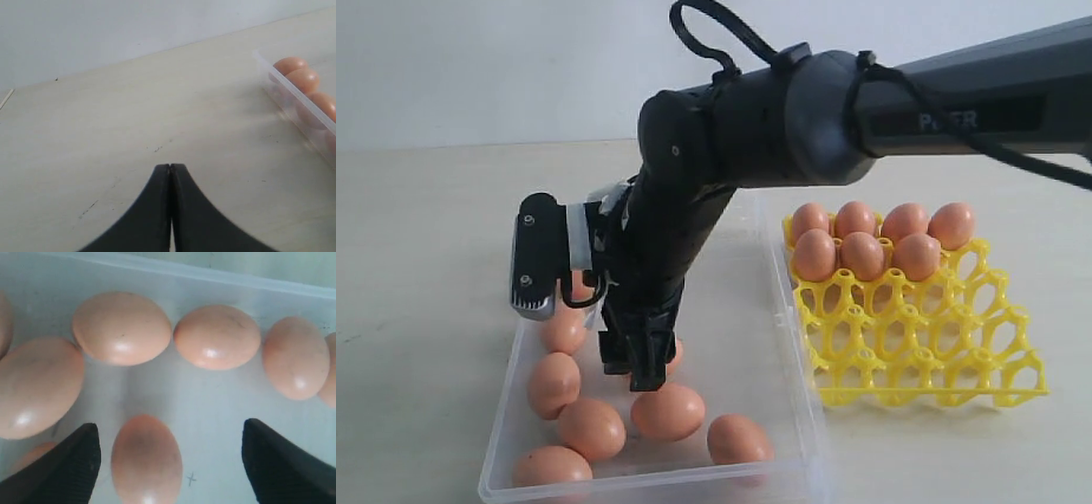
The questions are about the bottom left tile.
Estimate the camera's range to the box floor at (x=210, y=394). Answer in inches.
About 7.9 inches

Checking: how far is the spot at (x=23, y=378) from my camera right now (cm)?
About 12.5 centimetres

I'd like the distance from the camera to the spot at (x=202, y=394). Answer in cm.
About 19.8 centimetres

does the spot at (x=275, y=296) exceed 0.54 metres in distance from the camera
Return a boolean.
False

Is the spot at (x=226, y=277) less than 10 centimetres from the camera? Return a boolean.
False

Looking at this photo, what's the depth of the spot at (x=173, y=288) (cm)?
About 19.2 centimetres

